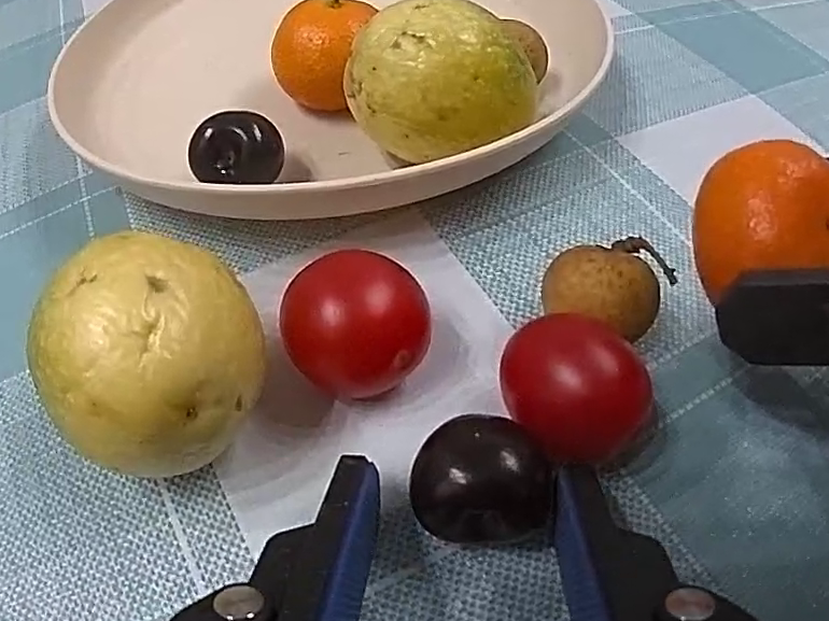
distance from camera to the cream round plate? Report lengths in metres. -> About 0.233 metres.
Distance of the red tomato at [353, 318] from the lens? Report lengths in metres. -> About 0.127 metres.
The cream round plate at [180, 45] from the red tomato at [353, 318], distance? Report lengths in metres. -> About 0.175 metres.
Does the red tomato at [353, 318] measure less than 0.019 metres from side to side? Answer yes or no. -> No.
